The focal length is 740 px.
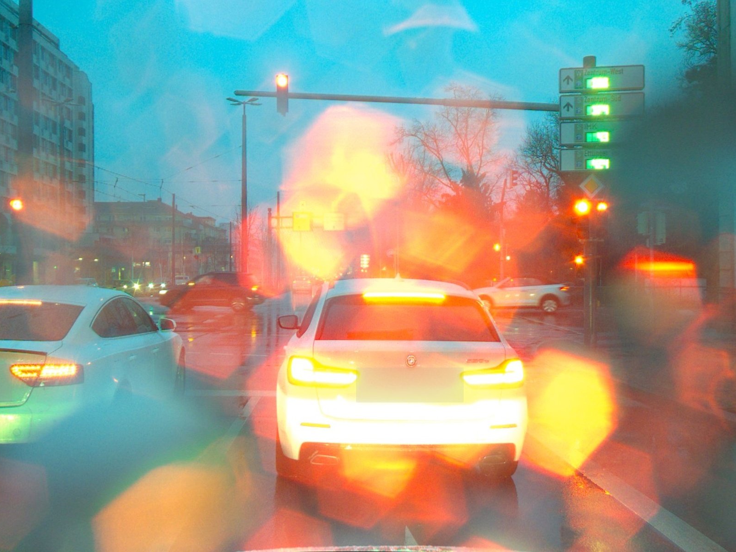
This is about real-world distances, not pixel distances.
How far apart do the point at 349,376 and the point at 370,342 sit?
0.26 meters

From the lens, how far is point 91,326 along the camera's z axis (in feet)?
18.6

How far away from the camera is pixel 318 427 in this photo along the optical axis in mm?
4563

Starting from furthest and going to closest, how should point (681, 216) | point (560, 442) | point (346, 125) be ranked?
point (346, 125) → point (681, 216) → point (560, 442)

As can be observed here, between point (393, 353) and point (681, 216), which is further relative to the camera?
point (681, 216)

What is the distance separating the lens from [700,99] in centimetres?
1572

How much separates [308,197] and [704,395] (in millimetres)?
61049

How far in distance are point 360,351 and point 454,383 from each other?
0.64 m

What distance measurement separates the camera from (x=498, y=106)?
16.7m

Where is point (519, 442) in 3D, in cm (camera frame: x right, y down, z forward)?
(98, 103, 484)

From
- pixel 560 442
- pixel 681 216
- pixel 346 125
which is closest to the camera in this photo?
pixel 560 442

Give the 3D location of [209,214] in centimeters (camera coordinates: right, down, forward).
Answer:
(-1037, -383, 4843)

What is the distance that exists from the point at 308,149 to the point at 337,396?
65.0 metres

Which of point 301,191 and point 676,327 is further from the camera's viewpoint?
point 301,191

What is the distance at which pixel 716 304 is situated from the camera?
15858 millimetres

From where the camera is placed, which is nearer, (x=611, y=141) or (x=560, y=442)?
(x=560, y=442)

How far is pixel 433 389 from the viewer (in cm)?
483

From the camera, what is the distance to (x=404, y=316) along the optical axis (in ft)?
16.0

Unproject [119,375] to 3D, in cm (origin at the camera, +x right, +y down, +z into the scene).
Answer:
(-190, 73, 565)

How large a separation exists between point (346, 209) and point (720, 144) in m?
51.7

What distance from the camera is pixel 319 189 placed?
69042 mm

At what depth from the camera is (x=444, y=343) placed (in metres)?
4.92

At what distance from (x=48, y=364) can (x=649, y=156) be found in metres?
14.2
